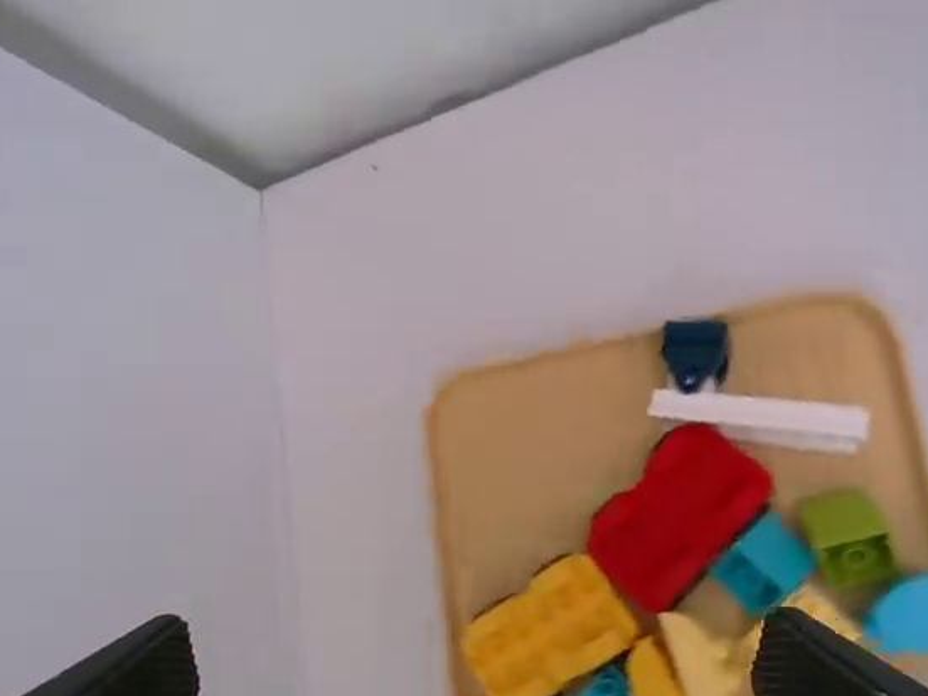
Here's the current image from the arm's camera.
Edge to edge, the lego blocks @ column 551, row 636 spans 53 mm.
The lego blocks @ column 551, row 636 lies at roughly 358 mm from the camera.
